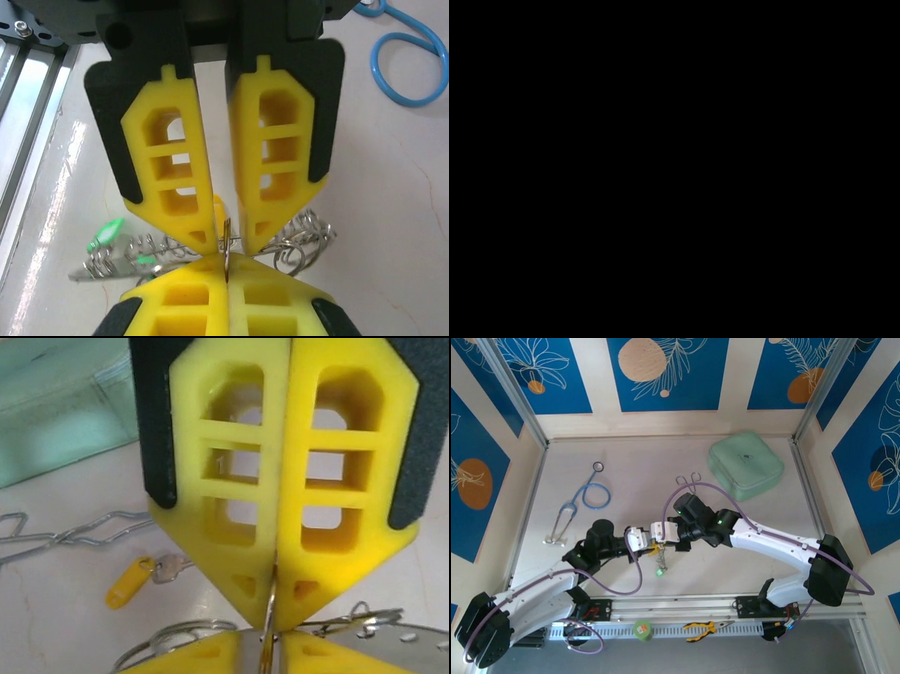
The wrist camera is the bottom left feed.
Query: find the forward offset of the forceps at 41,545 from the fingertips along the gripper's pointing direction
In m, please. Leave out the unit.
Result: 0.251
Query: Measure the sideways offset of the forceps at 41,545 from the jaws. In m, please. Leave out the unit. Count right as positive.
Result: -0.206
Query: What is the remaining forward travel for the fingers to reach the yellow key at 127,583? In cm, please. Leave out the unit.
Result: 18.5
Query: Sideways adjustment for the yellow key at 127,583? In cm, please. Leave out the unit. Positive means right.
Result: -10.3
